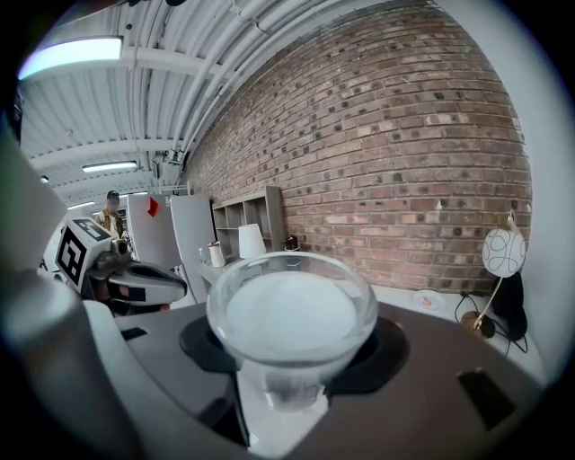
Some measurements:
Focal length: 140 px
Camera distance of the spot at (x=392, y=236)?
52cm
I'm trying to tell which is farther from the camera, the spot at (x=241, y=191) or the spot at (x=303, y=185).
the spot at (x=241, y=191)
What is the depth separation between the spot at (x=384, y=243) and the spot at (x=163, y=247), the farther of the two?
70cm
